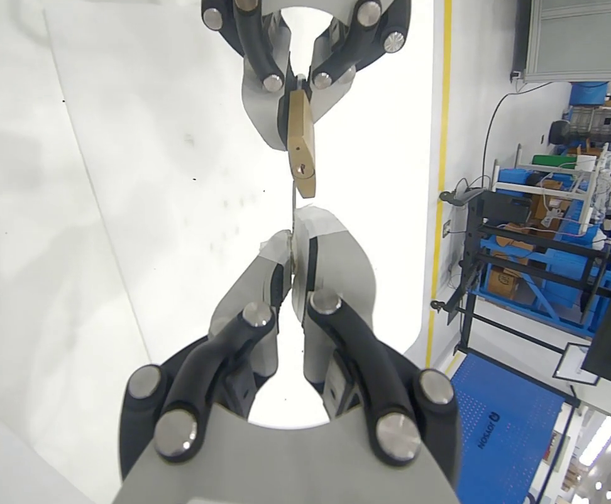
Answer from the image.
### Between the spot at pixel (36, 2) and the spot at pixel (596, 213), which is further from where the shot was taken?
The spot at pixel (596, 213).

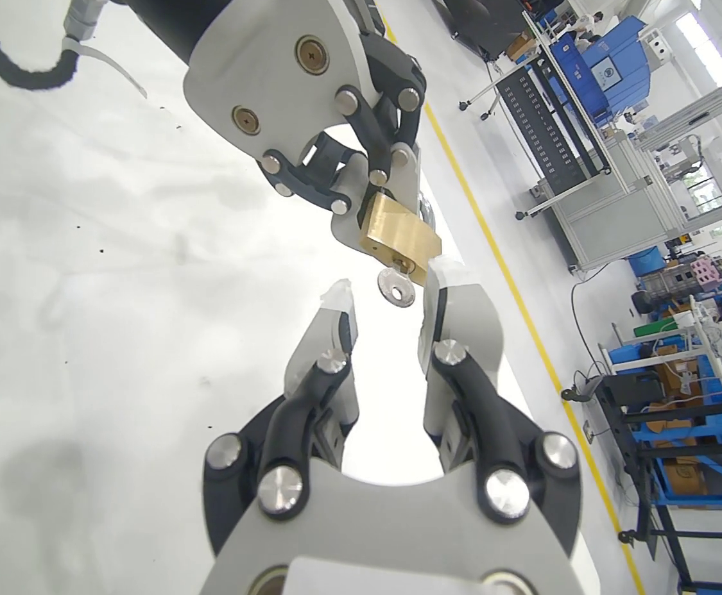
### Between the lock near (399, 235) and the spot at pixel (76, 332), which is further from where the shot was taken?
The spot at pixel (76, 332).

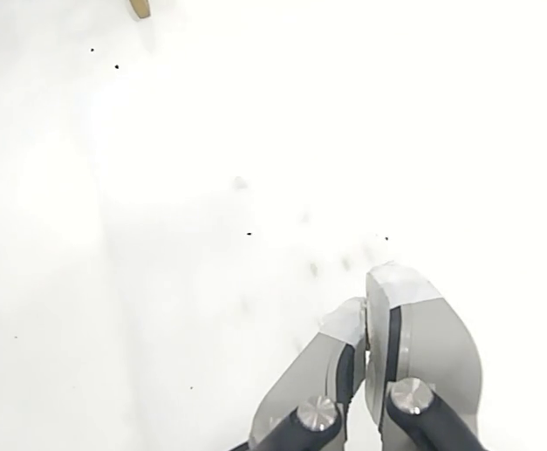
### Between the spot at pixel (470, 215) and the spot at pixel (222, 416), which is further from where the shot was taken?
The spot at pixel (470, 215).

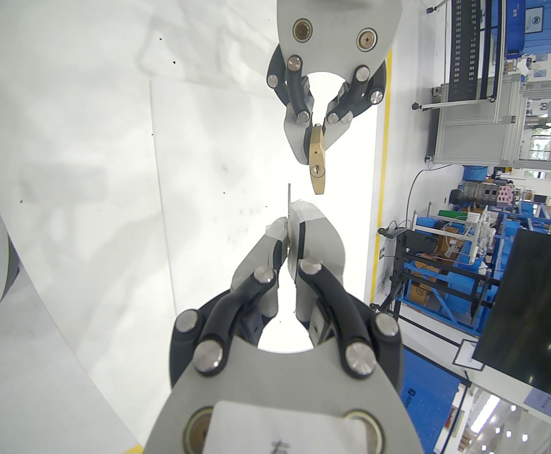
### Between the spot at pixel (190, 342) and the keyhole near (317, 171), which is further from where the shot was taken?
The keyhole near (317, 171).

